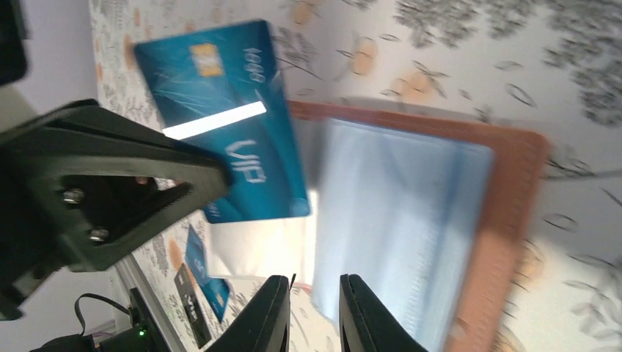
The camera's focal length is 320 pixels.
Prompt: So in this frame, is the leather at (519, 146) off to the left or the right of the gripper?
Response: right

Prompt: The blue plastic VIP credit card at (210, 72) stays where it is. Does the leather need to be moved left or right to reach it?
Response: left

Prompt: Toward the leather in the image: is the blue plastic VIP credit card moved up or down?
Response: down

